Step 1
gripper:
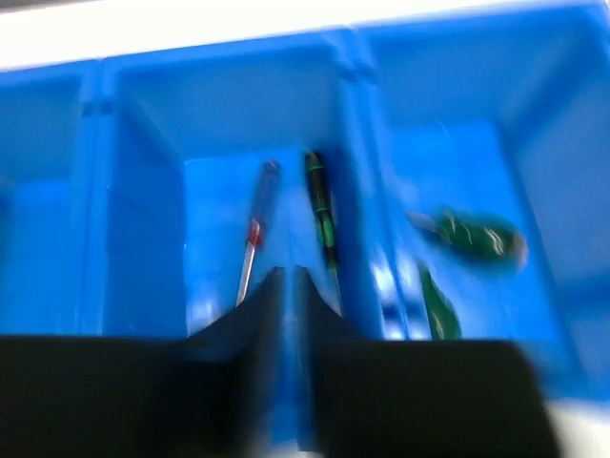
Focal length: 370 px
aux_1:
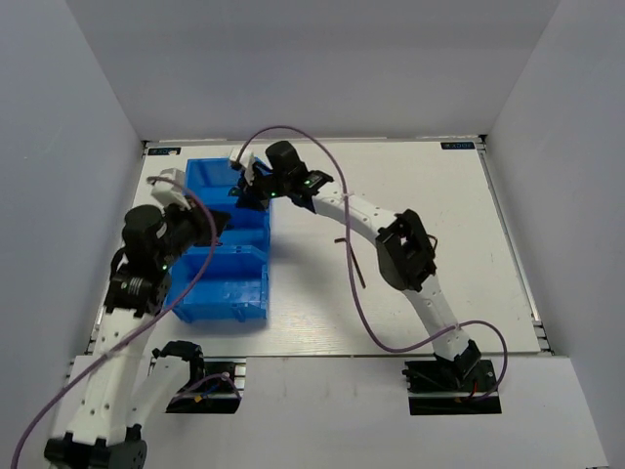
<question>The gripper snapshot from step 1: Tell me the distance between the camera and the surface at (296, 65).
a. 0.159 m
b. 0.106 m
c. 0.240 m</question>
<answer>c</answer>
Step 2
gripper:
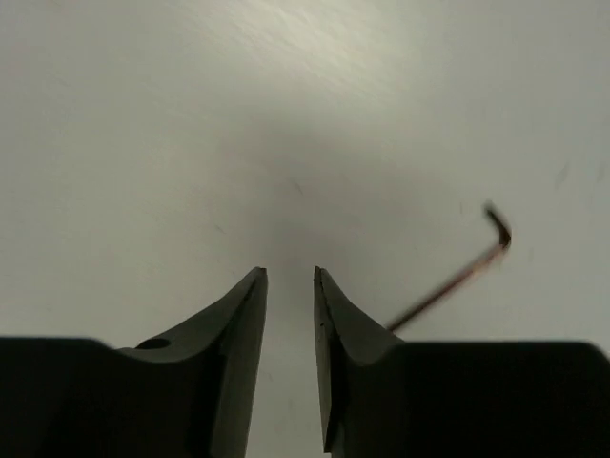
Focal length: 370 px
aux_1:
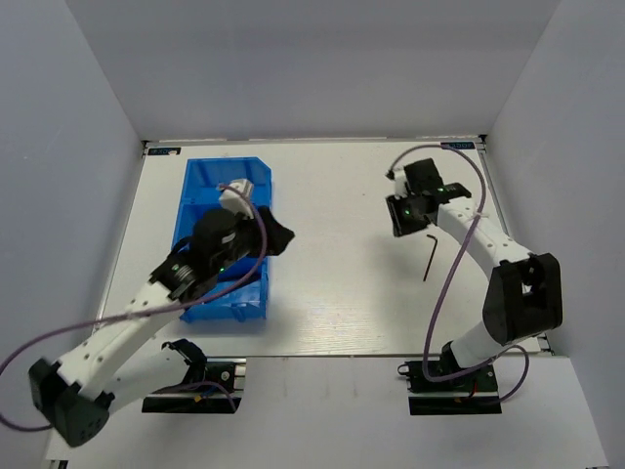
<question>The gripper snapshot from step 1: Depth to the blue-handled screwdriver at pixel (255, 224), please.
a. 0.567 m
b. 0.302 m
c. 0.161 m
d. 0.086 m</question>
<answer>b</answer>
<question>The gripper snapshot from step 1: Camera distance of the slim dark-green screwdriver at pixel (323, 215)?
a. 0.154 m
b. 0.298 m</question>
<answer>b</answer>
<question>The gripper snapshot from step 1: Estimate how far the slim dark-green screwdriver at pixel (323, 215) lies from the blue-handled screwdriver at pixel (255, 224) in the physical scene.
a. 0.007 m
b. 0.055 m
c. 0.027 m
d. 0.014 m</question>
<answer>b</answer>
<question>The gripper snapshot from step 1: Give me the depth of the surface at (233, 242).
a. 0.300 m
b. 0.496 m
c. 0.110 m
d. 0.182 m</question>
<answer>a</answer>
